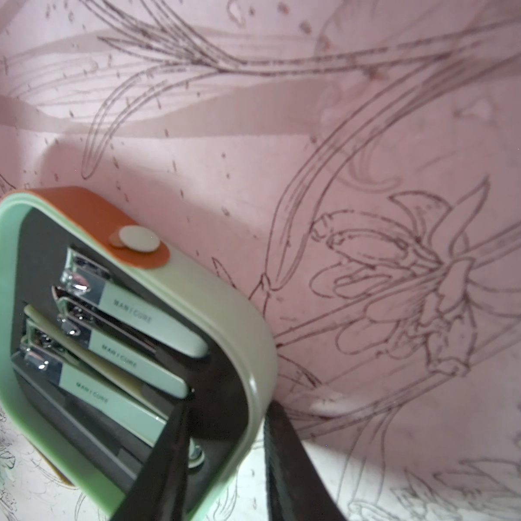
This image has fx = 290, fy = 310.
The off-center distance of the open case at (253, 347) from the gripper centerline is 0.6 centimeters to the right.
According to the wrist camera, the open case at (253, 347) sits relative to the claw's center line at 3.1 centimeters up.
